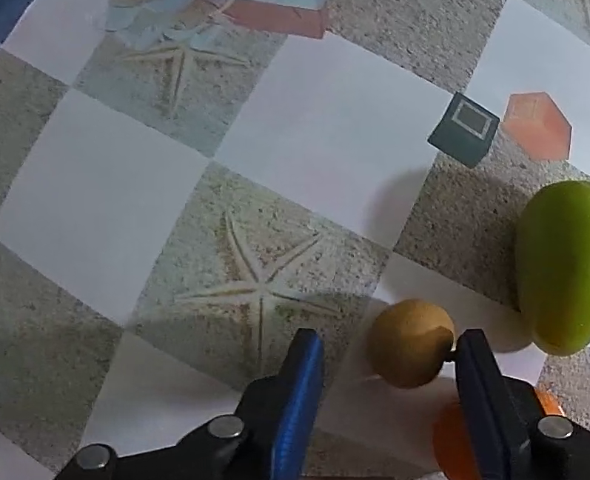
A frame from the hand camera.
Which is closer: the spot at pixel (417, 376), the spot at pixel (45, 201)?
spot at pixel (417, 376)
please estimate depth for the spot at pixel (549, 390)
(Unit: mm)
134
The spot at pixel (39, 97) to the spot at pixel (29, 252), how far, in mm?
57
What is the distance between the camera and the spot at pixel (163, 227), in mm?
141
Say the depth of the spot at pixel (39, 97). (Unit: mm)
147
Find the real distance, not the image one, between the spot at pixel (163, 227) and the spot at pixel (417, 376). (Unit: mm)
89
